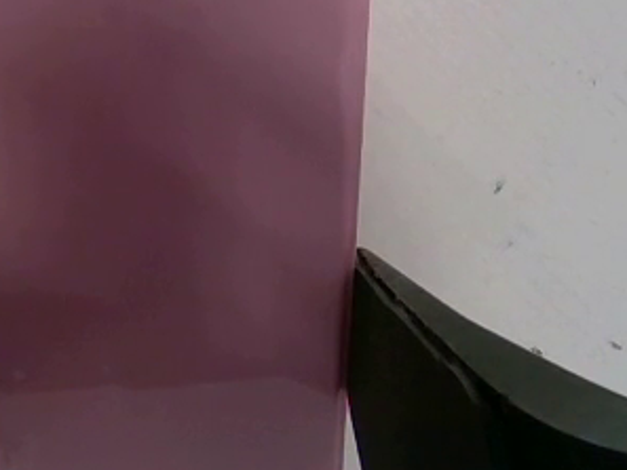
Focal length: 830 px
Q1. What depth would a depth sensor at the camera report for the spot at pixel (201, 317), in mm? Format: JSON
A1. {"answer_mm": 128}

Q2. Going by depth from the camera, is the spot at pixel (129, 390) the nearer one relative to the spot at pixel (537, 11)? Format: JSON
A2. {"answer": true}

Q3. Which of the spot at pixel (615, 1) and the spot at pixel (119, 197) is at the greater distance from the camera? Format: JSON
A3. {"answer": "spot at pixel (615, 1)"}

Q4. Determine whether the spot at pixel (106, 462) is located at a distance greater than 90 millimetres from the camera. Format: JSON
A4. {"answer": true}

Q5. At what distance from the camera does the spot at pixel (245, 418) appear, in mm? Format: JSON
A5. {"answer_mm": 138}

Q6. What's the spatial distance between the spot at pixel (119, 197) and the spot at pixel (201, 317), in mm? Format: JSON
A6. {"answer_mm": 24}

